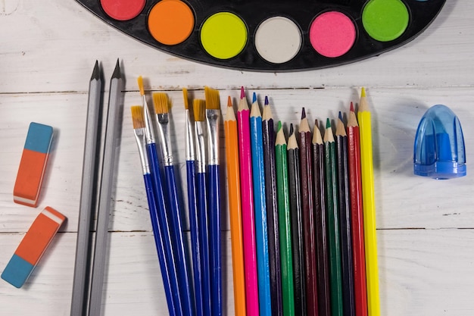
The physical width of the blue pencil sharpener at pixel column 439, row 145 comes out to 3 cm.
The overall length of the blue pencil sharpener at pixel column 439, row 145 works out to 4 cm.
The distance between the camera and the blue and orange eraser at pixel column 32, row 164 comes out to 48 cm.
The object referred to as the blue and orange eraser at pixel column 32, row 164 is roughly 5 cm long.
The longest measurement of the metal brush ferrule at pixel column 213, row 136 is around 3 cm.
